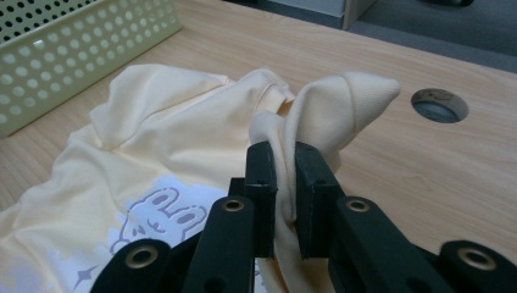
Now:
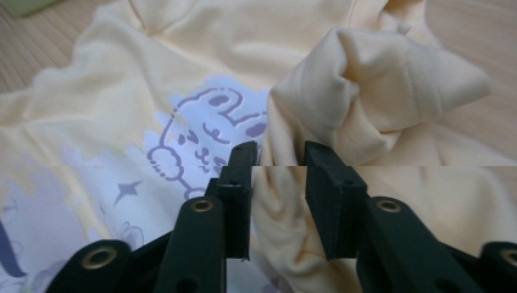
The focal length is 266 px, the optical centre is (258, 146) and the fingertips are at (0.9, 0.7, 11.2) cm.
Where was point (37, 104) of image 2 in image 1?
[24, 216]
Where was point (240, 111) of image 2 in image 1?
[176, 205]
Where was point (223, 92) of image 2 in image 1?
[165, 191]
